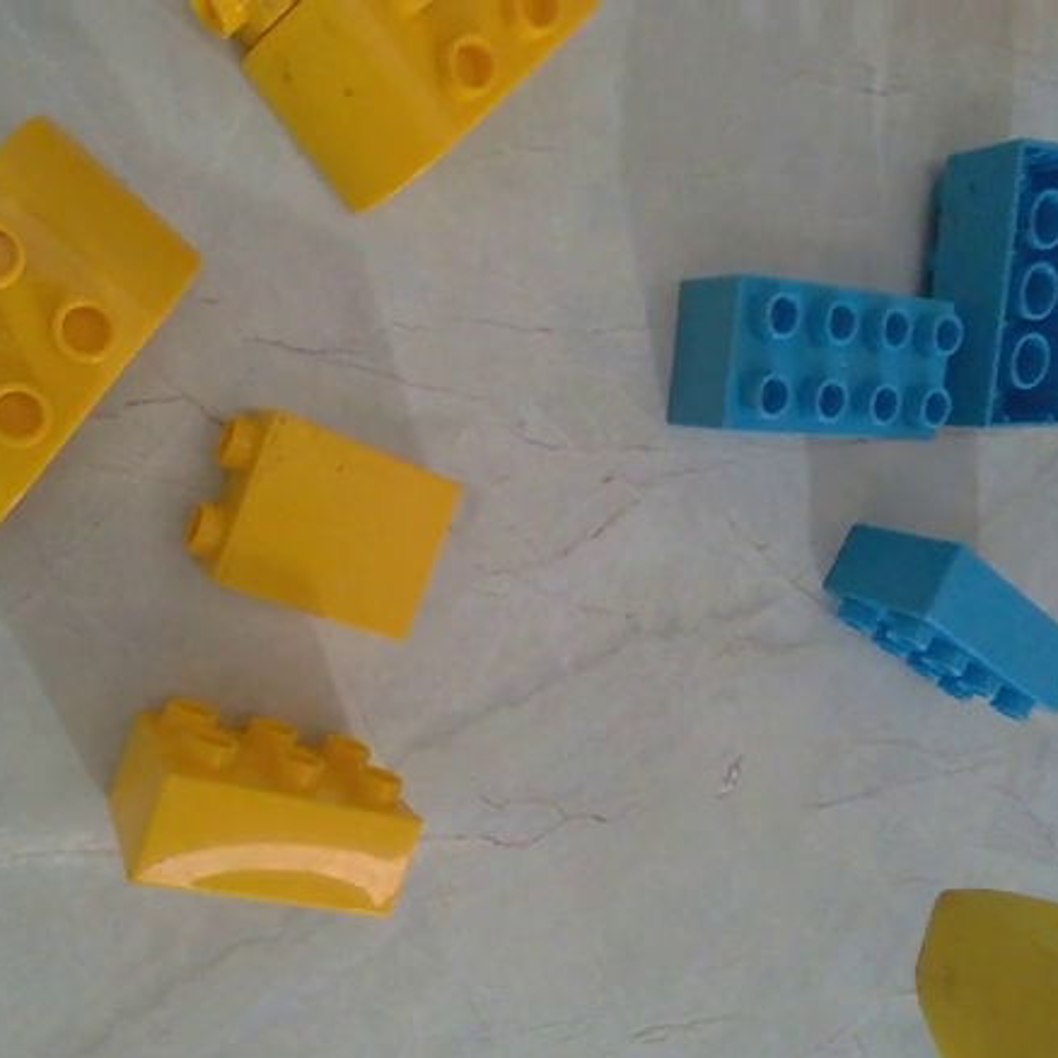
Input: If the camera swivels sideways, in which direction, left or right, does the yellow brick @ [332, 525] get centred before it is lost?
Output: left
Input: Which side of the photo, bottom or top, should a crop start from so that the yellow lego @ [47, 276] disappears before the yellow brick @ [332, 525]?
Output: top
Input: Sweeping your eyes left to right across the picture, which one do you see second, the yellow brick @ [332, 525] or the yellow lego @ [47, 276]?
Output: the yellow brick
